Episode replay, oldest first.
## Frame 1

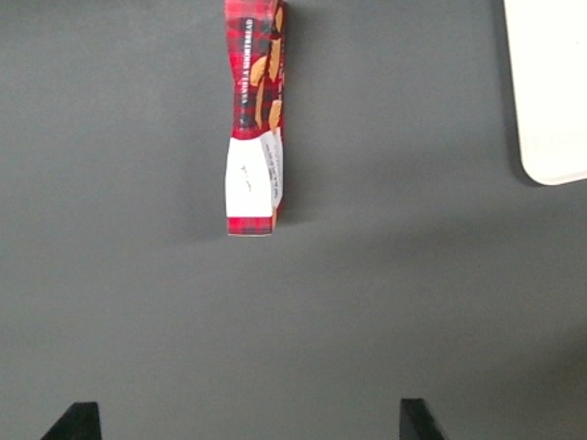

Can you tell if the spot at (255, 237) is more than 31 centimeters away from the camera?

yes

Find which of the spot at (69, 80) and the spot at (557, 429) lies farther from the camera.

The spot at (557, 429) is deeper.

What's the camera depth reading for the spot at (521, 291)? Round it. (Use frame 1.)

Its depth is about 59 centimeters.

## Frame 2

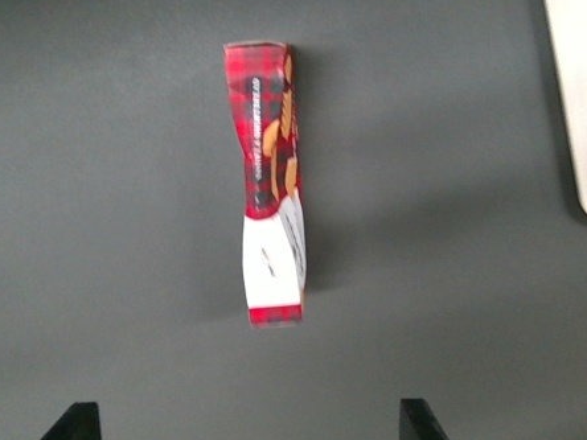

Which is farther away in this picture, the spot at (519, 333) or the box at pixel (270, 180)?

The spot at (519, 333) is further.

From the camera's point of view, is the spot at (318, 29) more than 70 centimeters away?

no

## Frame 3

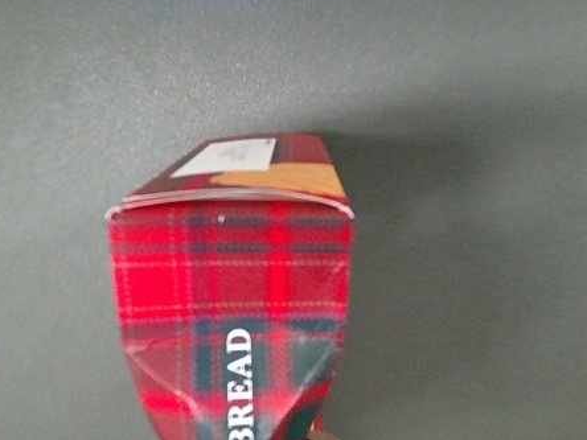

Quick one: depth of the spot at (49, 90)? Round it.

Roughly 20 centimeters from the viewpoint.

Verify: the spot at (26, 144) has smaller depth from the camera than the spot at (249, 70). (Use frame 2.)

no

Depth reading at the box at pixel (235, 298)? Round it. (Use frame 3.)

8 centimeters, roughly.

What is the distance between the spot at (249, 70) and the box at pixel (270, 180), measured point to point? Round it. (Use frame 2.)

My estimate is 8 centimeters.

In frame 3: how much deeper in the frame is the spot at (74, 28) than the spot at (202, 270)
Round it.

That's about 11 centimeters.

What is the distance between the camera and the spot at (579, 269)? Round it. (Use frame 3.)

Looks like 21 centimeters.

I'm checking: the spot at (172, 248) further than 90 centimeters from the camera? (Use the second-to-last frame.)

no

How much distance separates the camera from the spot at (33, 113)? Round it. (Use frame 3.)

It's roughly 20 centimeters from the lens.

